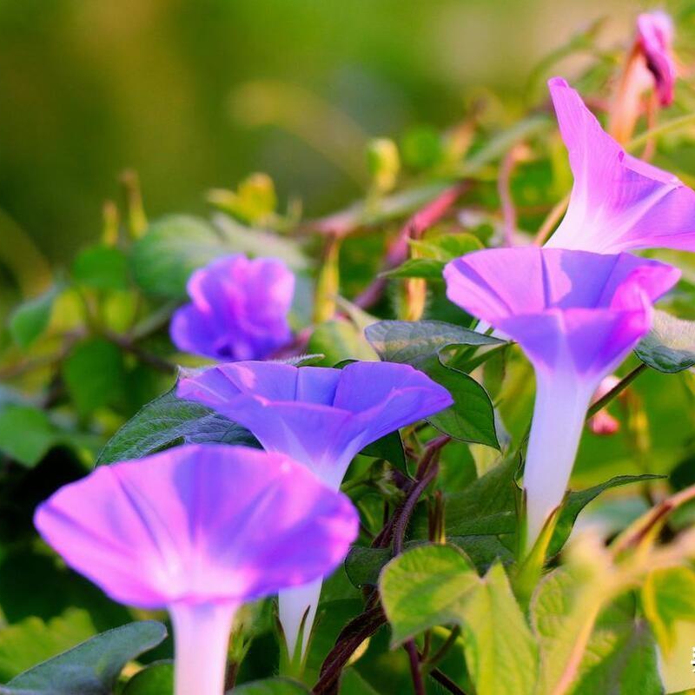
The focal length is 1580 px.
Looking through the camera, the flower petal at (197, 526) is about 29 cm away.
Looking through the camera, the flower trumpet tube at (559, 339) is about 32 cm away.
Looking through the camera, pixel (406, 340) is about 36 cm away.
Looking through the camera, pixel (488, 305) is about 32 cm away.
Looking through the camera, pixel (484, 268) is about 32 cm away.
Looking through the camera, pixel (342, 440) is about 32 cm away.
